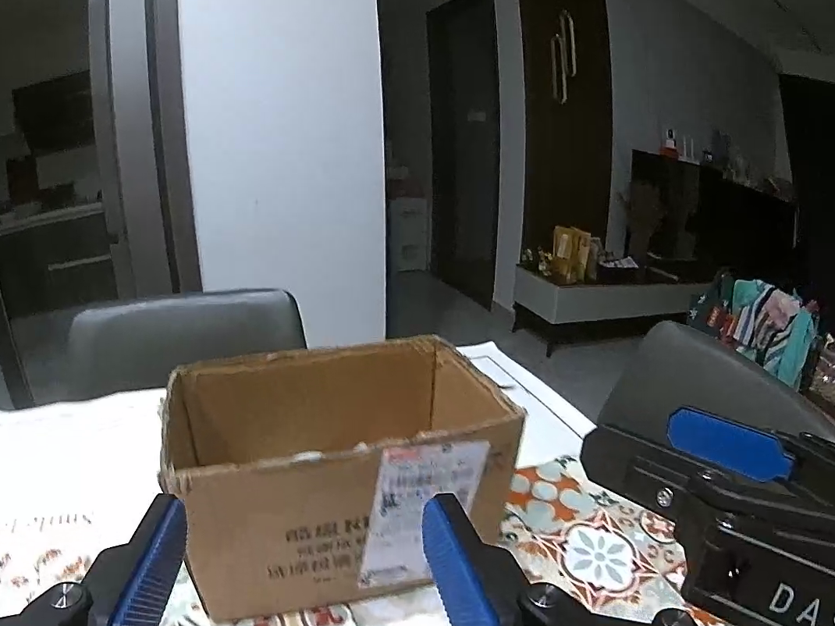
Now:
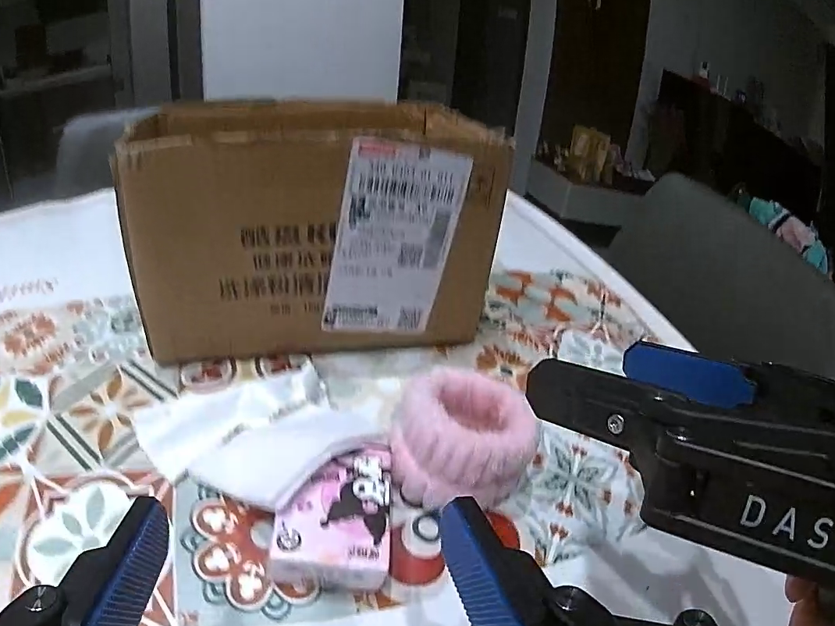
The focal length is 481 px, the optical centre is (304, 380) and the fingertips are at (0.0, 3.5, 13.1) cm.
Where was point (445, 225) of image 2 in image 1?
[465, 496]
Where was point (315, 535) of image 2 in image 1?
out of view
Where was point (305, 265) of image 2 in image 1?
[343, 548]
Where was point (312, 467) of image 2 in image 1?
out of view
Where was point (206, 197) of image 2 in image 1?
[253, 510]
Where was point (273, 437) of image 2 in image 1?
out of view
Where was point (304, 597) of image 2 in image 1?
out of view
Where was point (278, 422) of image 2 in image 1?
out of view
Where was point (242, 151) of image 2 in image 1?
[284, 474]
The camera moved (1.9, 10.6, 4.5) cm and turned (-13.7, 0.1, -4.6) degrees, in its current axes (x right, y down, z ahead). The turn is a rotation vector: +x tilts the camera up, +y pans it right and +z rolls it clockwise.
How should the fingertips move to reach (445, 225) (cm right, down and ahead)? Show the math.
Same point in image 1: (465, 496)
Lens distortion: too large to triangulate
Depth by eye ≈ 27.1 cm
Right of the camera ≈ 8.5 cm
Down from the camera ≈ -9.3 cm
Offset = (right, down, depth) - fingertips = (8.5, -9.3, 27.1) - (0.0, 3.5, 13.1) = (8.5, -12.8, 14.0) cm
If I closed now, would that point be between the fingertips? no
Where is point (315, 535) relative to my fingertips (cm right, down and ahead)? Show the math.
Same point in image 1: out of view, so can't triangulate
Depth by eye ≈ 19.7 cm
Right of the camera ≈ 0.5 cm
Down from the camera ≈ 6.6 cm
Offset = (right, down, depth) - fingertips = (0.5, 6.6, 19.7) - (0.0, 3.5, 13.1) = (0.5, 3.1, 6.6) cm
If I closed now, would that point be between the fingertips? no
